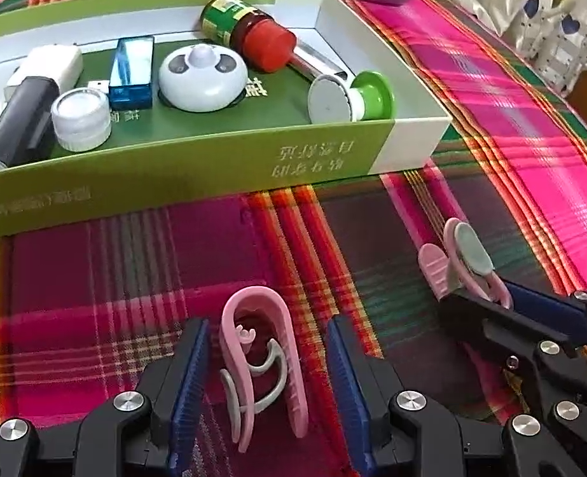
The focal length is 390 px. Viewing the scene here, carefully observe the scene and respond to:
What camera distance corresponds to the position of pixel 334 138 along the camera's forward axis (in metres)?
0.151

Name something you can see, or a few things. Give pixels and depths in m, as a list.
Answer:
- plaid worktop (44,302): 0.118 m
- white round case (203,79): 0.175 m
- red-capped bottle (250,32): 0.194 m
- looped pink clip (263,366): 0.122 m

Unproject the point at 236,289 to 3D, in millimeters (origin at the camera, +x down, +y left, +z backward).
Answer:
(18, 20, -139)

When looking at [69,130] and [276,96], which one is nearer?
[69,130]

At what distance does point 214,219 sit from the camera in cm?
15.3

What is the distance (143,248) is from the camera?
0.139 m

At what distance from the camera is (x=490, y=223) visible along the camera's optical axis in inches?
7.41

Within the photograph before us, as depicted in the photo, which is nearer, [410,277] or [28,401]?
[28,401]

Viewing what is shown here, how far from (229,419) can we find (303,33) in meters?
0.249

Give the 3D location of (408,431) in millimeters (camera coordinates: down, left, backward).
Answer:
(41, -25, -74)

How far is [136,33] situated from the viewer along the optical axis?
211mm

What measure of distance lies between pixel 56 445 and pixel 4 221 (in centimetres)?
9.4

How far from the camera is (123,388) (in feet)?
0.362

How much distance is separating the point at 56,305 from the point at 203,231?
6.3cm

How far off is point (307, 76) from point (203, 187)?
109 millimetres

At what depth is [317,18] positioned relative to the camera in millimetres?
252

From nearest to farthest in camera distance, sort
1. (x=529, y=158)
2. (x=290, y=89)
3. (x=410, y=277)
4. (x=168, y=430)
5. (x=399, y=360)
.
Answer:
1. (x=168, y=430)
2. (x=399, y=360)
3. (x=410, y=277)
4. (x=290, y=89)
5. (x=529, y=158)

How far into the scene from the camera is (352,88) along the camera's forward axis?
0.630 feet
